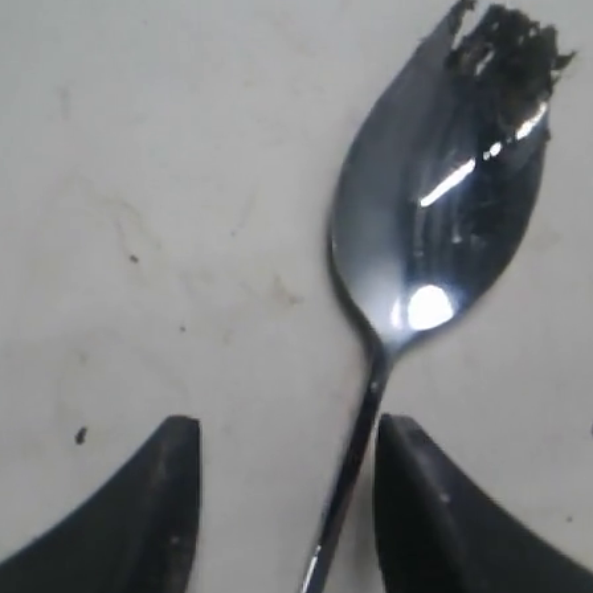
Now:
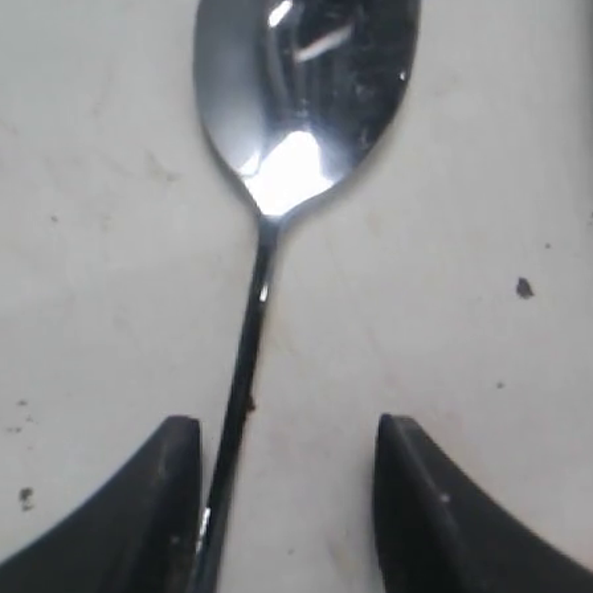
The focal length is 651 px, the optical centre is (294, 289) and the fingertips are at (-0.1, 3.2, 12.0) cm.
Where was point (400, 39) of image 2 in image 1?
[518, 202]
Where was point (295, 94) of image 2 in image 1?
[415, 236]
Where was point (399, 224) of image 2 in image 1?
[493, 362]
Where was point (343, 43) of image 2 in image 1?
[466, 199]
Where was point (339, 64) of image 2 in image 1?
[458, 214]
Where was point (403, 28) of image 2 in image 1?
[522, 193]
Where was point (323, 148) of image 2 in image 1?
[438, 290]
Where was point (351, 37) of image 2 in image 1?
[471, 192]
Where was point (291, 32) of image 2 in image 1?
[421, 184]
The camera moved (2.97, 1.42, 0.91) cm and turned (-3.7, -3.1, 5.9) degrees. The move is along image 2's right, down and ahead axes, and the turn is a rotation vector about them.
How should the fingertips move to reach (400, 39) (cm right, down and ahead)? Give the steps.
In image 1: (518, 202)
Lens distortion: small
Without the rotation = (518, 202) rotated by (3.7, 3.1, -5.9) degrees = (548, 131)
Disparity in x = 548 − 400 = 148 px
Pixels from centre = 548 − 294 = 254 px
Depth = (focal length × move right − pixels from centre × move ahead) / disparity = (651 × 2.97 − 254 × 0.91) / 148 = (1933.47 − 231.14) / 148 = 1702.33 / 148 = 11.5 cm
Right of the camera = (x − centre x) × depth / focal length = (400 − 294) × 11.5 / 651 = 1.9 cm
Down from the camera = (y − centre y) × depth / focal length = (39 − 289) × 11.5 / 651 = -4.4 cm
From the fingertips = (right, down, depth) − fingertips = (1.9, -4.4, 11.5) − (-0.1, 3.2, 12.0) = (2.0, -7.6, -0.5) cm
Would closing now pinch that exact spot? no
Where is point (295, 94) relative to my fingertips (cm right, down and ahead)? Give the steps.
In image 1: (415, 236)
Lens distortion: small
Without the rotation = (415, 236) rotated by (3.7, 3.1, -5.9) degrees = (444, 178)
Disparity in x = 444 − 295 = 149 px
Pixels from centre = 444 − 294 = 150 px
Depth = (focal length × move right − pixels from centre × move ahead) / disparity = (651 × 2.97 − 150 × 0.91) / 149 = (1933.47 − 136.5) / 149 = 1796.97 / 149 = 12.1 cm
Right of the camera = (x − centre x) × depth / focal length = (295 − 294) × 12.1 / 651 = 0.0 cm
Down from the camera = (y − centre y) × depth / focal length = (94 − 289) × 12.1 / 651 = -3.6 cm
From the fingertips = (right, down, depth) − fingertips = (0.0, -3.6, 12.1) − (-0.1, 3.2, 12.0) = (0.1, -6.8, 0.1) cm
Would closing now pinch that exact spot? no
